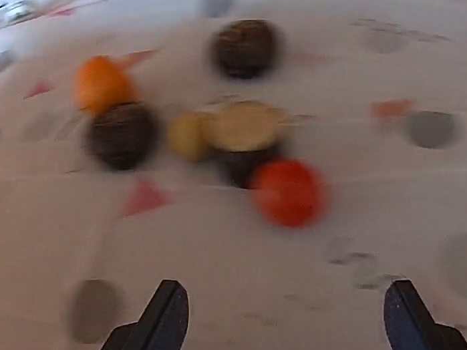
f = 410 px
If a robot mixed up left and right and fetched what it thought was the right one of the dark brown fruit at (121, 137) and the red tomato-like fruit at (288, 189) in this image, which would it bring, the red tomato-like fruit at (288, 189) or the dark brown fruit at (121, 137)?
The dark brown fruit
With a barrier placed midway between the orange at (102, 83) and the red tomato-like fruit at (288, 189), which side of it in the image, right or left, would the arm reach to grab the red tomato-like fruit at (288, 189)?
Right
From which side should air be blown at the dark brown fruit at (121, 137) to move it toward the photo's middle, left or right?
Left
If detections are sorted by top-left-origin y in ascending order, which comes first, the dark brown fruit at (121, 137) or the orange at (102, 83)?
The orange
